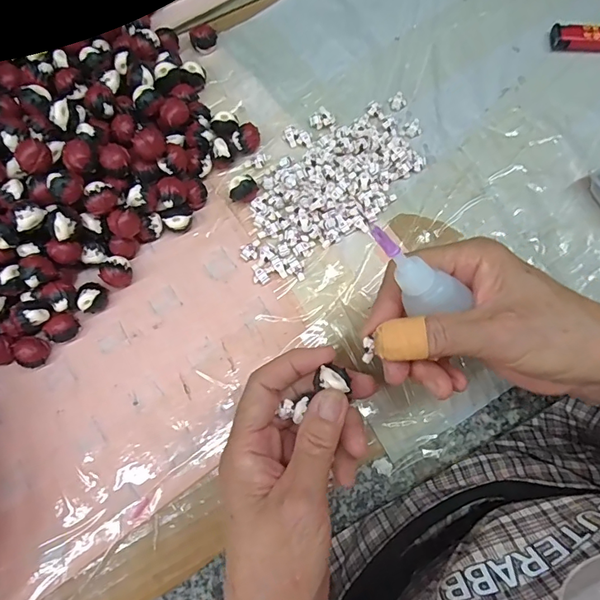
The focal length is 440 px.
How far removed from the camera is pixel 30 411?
28.6 centimetres

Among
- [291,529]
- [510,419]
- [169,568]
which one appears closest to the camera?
[291,529]

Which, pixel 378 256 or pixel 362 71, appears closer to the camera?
pixel 378 256

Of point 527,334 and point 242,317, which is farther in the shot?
point 242,317

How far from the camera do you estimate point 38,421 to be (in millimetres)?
284

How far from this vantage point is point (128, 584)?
0.853 feet

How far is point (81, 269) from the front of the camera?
306mm

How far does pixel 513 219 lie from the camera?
0.319 metres

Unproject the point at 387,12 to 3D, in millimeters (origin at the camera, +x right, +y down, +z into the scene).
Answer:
(73, -239, 366)

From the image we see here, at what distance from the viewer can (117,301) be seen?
303 mm

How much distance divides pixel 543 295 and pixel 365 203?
0.467ft

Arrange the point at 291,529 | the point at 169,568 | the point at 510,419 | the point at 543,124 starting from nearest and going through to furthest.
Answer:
the point at 291,529
the point at 169,568
the point at 510,419
the point at 543,124

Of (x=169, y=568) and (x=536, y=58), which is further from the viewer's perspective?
(x=536, y=58)

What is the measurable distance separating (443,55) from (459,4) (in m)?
0.055

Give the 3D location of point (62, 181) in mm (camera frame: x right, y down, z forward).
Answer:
(-141, -71, 262)

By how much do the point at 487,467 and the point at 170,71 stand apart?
38.4cm

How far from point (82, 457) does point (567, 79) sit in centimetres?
44.4

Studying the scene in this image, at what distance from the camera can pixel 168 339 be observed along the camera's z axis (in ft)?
0.970

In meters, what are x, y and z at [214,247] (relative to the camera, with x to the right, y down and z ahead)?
(-0.061, -0.037, 0.313)

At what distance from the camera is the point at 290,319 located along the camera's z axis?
0.975 feet

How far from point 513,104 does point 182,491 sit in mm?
364

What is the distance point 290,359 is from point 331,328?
0.220 feet

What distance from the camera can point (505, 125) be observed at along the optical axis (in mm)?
337
